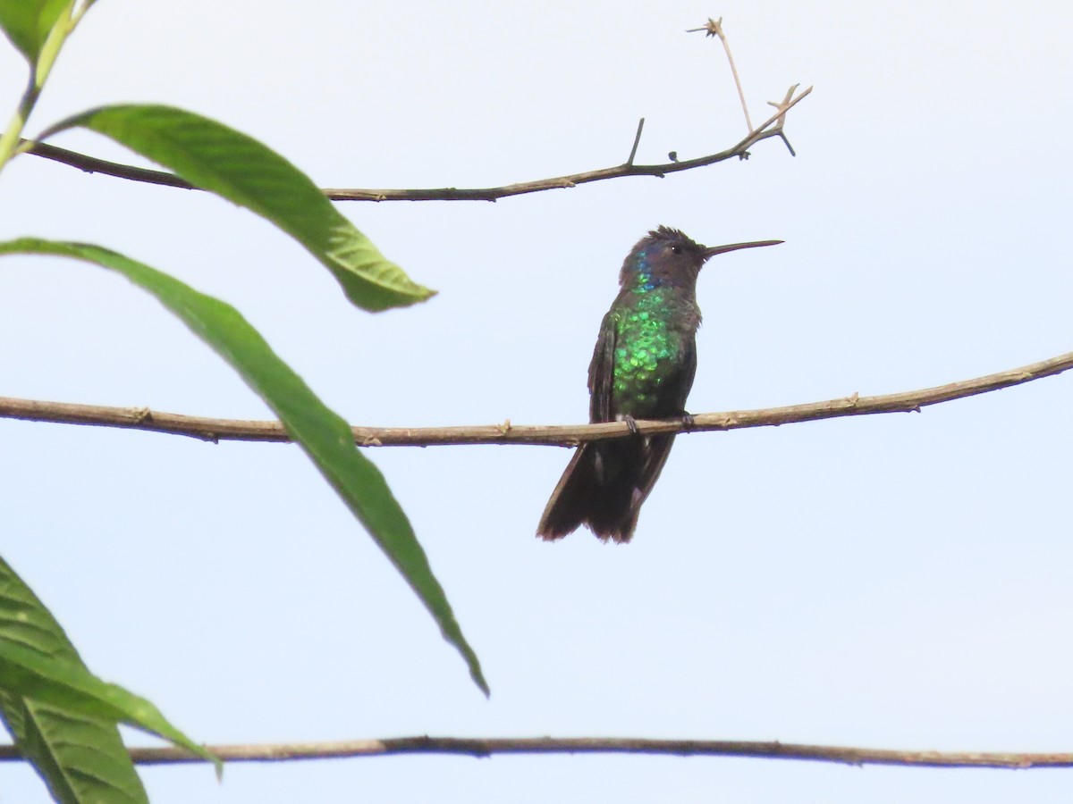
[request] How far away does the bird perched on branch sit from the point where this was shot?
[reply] The bird perched on branch sits about 17.7 inches away.
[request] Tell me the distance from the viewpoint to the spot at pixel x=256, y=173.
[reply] The camera is 7.8 inches from the spot at pixel x=256, y=173.
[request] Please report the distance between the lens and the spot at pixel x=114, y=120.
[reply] 7.8 inches or so.
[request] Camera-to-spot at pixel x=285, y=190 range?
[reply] That's 7.9 inches.
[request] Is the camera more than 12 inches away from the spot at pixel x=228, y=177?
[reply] nope
